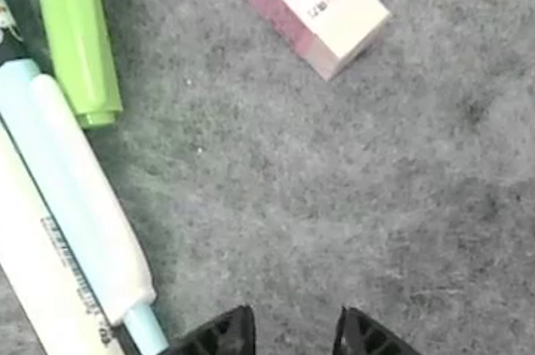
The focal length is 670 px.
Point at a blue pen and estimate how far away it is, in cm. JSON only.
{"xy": [28, 99], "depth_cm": 12.8}
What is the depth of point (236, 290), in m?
0.141
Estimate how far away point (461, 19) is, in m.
0.159
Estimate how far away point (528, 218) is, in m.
0.156
